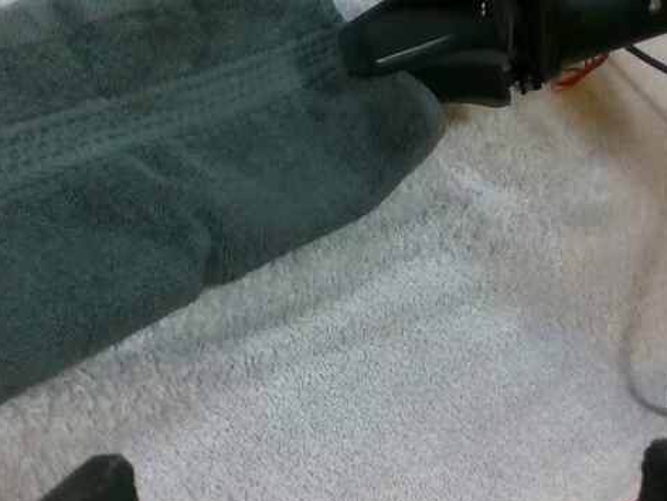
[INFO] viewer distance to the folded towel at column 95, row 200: 13.3 in
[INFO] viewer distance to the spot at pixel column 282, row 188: 15.2 in
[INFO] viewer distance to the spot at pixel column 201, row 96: 15.0 in
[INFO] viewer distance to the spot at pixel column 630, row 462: 17.6 in
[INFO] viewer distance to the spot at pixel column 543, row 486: 16.1 in
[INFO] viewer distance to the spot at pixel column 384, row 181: 16.2 in
